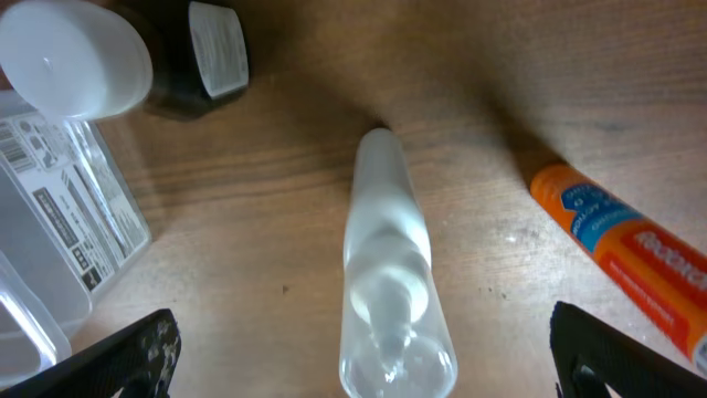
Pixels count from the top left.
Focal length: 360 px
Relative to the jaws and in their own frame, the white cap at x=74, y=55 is 2.7 inches to the left, 2.6 inches up and 0.9 inches forward.
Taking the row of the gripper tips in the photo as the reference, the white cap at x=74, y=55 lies above it.
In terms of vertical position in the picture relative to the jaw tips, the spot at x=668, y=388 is further down.
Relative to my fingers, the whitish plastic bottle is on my right.
